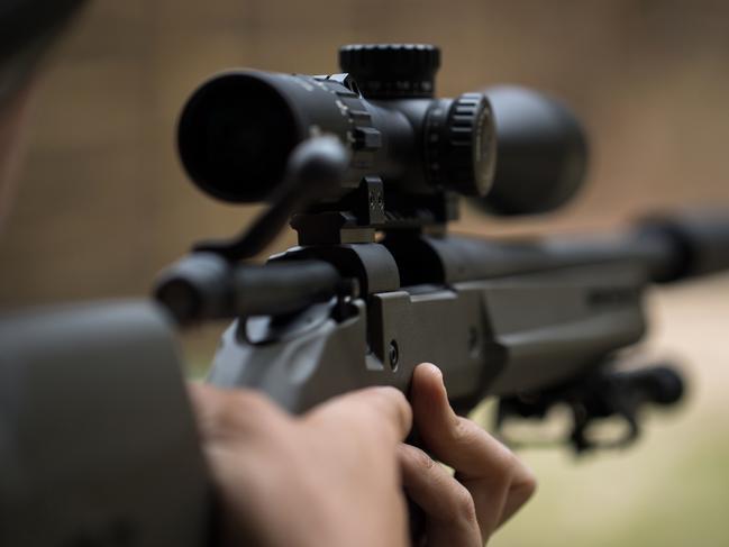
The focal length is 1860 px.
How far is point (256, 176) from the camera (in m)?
0.54
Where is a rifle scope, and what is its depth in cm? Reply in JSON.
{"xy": [383, 133], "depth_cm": 63.0}
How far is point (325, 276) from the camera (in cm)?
56.2
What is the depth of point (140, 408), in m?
0.46
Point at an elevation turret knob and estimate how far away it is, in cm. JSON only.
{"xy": [392, 69], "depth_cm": 67.0}
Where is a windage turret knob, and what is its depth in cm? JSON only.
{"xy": [471, 145], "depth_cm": 65.6}
